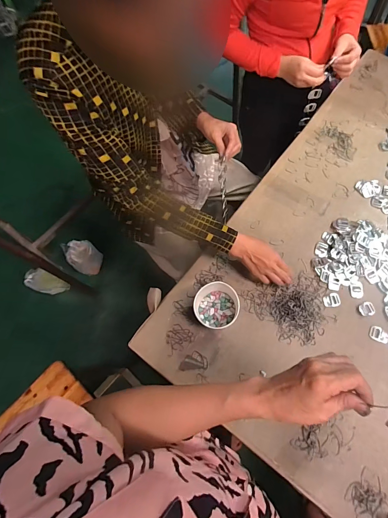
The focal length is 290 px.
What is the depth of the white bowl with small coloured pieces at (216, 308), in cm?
64.5
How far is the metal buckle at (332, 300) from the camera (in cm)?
68.0
